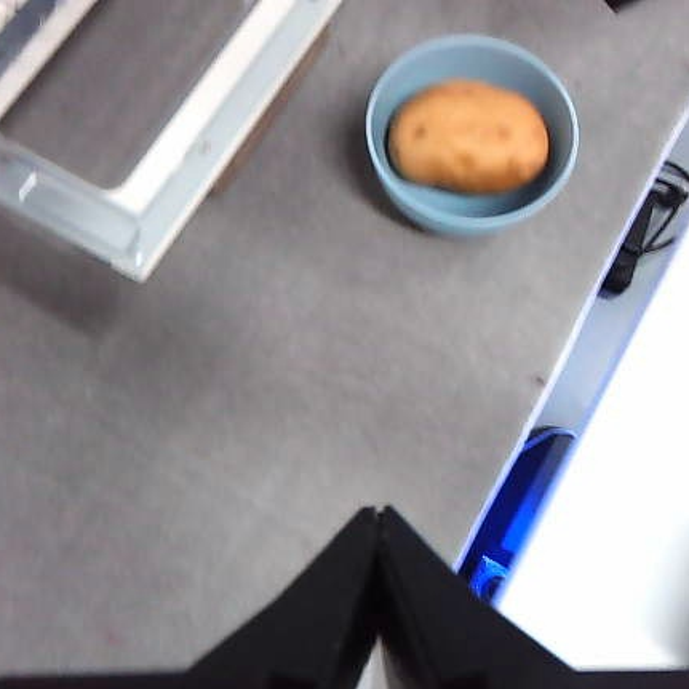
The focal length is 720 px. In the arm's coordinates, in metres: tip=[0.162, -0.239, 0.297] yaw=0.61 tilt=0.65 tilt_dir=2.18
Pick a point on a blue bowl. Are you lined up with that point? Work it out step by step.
Blue bowl: pixel (472, 56)
Going straight down, the gripper lands at: (377, 589)
Offset right in the picture ≈ 0.057 m
Offset up in the picture ≈ 0.304 m
Picture right, in the arm's axes = (cos(yaw), sin(yaw)) = (cos(0.61), sin(0.61)) = (0.820, 0.573)
Picture up, in the arm's axes = (-sin(yaw), cos(yaw)) = (-0.573, 0.820)
Move = offset right × picture right + offset up × picture up = 0.057 × (0.820, 0.573) + 0.304 × (-0.573, 0.820) = (-0.127, 0.282) m
Target = tip + move = (0.162, -0.239) + (-0.127, 0.282) = (0.035, 0.043) m
Distance to move = √((-0.127)² + 0.282²) = 0.309 m
Lined up (within 0.02 m)? 0.309 ≥ 0.02, so no
